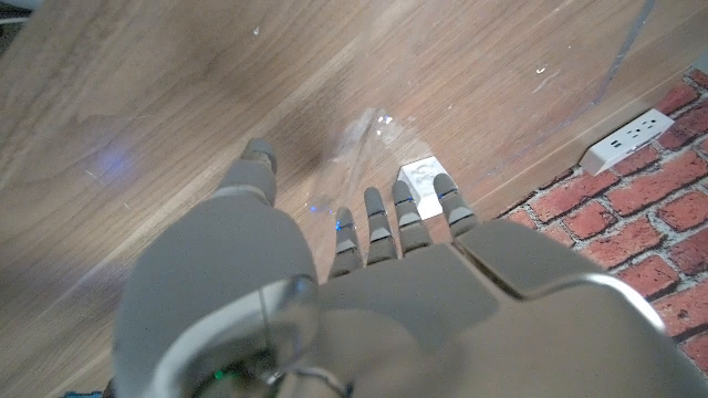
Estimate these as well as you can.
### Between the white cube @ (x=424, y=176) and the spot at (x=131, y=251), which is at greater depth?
The white cube @ (x=424, y=176).

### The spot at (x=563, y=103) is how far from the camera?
Approximately 36.9 centimetres.

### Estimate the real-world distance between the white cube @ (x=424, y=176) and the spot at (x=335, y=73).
Approximately 17.9 centimetres.

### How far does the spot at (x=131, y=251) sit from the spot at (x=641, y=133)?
Approximately 90.5 centimetres.

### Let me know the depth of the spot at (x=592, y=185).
Approximately 60.6 centimetres.

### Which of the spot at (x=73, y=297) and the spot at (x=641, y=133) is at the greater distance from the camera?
The spot at (x=641, y=133).

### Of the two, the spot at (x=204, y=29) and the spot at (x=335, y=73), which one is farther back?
The spot at (x=335, y=73).

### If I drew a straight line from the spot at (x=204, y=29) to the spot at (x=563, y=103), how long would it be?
Approximately 46.7 centimetres.

